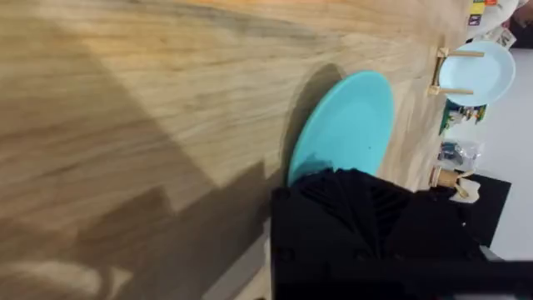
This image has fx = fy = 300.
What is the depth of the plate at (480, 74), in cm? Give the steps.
True size ≈ 11.3 cm
Opposite edges: (460, 48), (495, 100)
Size in the image = √((495 − 460)² + (100 − 48)²) = 63 px
Depth = focal length × true size ÷ size in the image = 300 × 11.3 ÷ 63 = 53.8 cm
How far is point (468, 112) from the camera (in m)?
0.915
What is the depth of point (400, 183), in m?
0.547
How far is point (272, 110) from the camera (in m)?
0.156
